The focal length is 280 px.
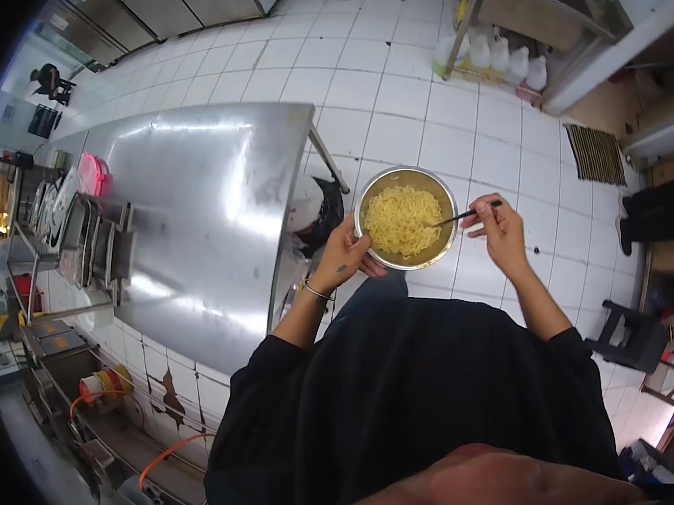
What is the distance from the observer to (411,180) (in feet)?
1.651

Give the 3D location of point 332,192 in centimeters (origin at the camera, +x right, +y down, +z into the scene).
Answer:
(-2.4, -27.3, 124.0)

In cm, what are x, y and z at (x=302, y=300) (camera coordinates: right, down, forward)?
(-5.2, 7.0, 40.4)

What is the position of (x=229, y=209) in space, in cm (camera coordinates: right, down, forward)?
(-26.0, -9.9, 62.0)

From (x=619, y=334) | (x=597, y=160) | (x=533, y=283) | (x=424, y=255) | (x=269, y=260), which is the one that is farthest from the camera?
(x=597, y=160)

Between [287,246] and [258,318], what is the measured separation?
1.415 ft

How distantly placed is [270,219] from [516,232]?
0.488 m

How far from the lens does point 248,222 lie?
0.607 metres

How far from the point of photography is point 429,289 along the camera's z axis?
4.124ft

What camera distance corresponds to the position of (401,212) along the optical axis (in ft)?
1.529

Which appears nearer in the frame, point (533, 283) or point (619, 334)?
point (533, 283)

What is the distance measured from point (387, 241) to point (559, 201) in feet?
4.634

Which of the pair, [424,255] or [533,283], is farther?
[424,255]

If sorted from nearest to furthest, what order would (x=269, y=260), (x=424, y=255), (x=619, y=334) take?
(x=424, y=255)
(x=269, y=260)
(x=619, y=334)

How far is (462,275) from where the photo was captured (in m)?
1.329

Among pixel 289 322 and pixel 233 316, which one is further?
pixel 233 316

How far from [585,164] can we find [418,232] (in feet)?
5.372

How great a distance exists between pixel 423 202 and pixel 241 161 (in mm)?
438

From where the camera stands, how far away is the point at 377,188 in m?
0.491

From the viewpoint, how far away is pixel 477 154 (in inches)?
51.06

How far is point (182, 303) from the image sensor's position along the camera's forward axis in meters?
0.661

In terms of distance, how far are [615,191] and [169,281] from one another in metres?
2.362

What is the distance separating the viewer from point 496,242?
13.42 inches
